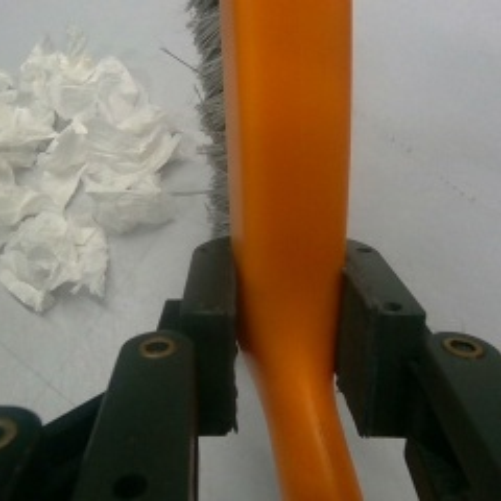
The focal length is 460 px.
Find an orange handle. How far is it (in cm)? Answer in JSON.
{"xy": [287, 36], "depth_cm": 7.9}
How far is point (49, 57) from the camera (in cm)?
29.4
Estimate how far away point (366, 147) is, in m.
0.201
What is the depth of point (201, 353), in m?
0.077
